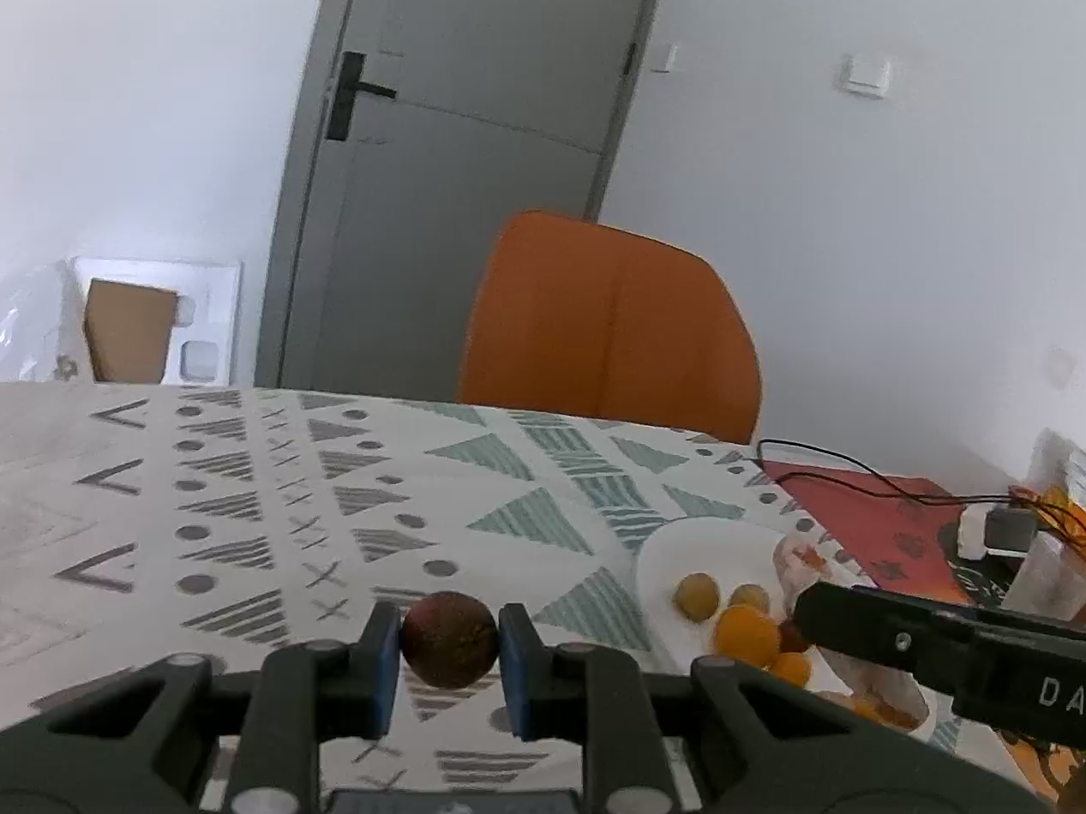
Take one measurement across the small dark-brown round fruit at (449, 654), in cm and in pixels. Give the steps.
Physical size ≈ 2.1 cm
Edge pixels: (449, 592), (449, 688)
Size in the image = 688 - 592 = 96 px
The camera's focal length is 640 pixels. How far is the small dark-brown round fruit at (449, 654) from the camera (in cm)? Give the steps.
Depth = focal length × physical size / size in the image = 640 × 2.1 / 96 = 14.0 cm
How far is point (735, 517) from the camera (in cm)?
48.0
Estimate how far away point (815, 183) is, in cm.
99.2
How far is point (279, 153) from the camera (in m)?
1.404
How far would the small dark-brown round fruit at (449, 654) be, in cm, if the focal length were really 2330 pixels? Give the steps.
Depth = focal length × physical size / size in the image = 2330 × 2.1 / 96 = 51.0 cm
